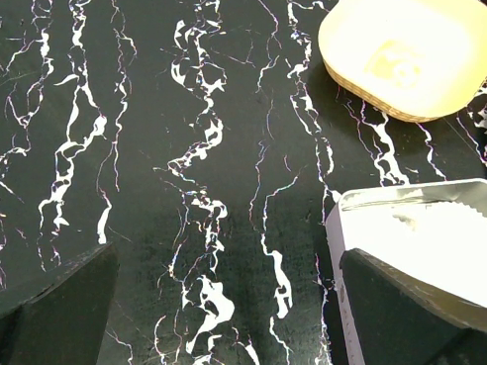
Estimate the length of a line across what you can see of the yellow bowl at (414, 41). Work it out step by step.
Actual size ~ 14.4 cm
Edges: (340, 1), (480, 85)
Size in the image = sqrt((480 - 340)**2 + (85 - 1)**2) = 163 px
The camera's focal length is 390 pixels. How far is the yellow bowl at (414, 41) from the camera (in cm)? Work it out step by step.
Distance from the camera = focal length * actual size / size in the image = 390 * 14.4 / 163 = 34.5 cm
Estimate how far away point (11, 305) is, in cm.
9.7
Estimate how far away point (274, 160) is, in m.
0.337
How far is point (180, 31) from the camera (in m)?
0.388
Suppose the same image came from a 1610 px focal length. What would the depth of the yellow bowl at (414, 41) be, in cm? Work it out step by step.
Distance from the camera = focal length * actual size / size in the image = 1610 * 14.4 / 163 = 142.2 cm
